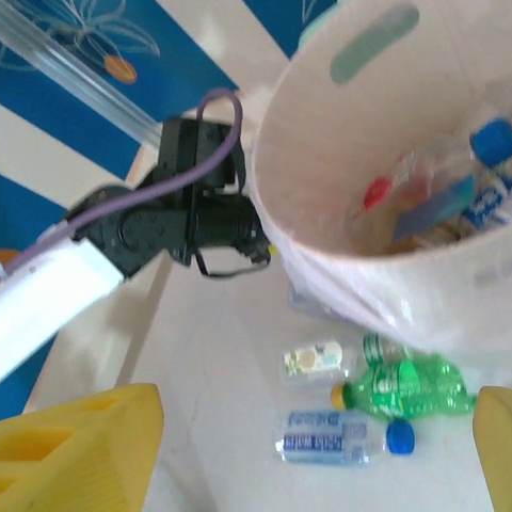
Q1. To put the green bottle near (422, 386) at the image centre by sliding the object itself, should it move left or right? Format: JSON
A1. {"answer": "left"}

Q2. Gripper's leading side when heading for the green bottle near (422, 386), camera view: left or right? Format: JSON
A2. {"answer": "right"}

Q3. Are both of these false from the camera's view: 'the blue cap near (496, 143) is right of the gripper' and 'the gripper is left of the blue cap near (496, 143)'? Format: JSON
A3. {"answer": "no"}

